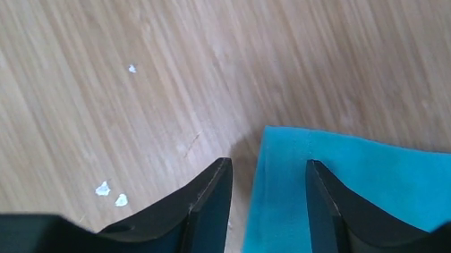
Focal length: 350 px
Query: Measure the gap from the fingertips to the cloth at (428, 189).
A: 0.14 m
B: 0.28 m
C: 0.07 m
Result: C
